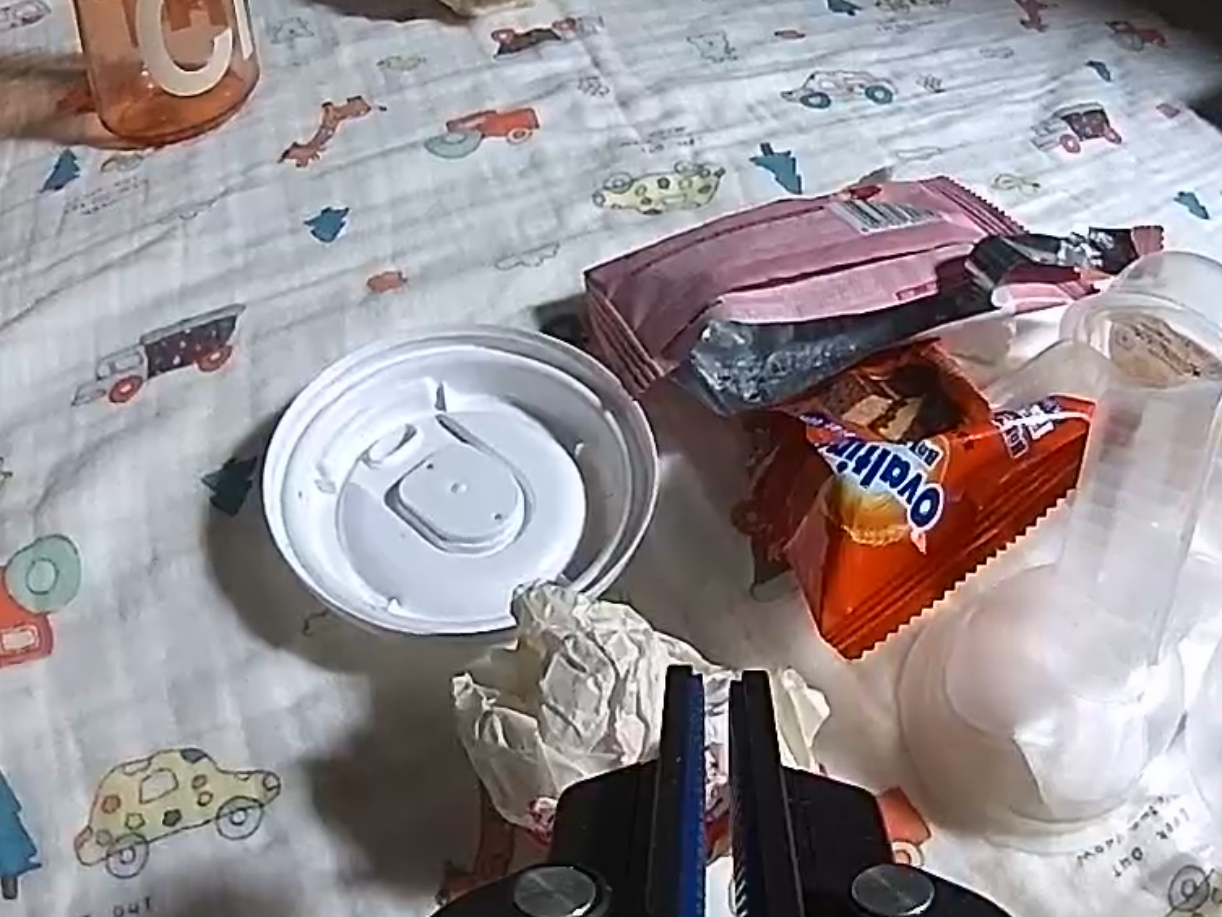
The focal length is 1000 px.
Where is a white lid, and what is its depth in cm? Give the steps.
Pixel: (445, 468)
Opposite edges: (263, 481), (656, 481)
Apparent size = 656 - 263 = 393 px
True size ≈ 9.8 cm
Distance = focal length · true size / apparent size = 1000 · 9.8 / 393 = 24.9 cm
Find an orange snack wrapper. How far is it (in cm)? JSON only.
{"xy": [886, 482], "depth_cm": 19.7}
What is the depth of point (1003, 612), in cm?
20.8
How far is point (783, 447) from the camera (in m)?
0.234
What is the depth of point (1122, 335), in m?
0.237
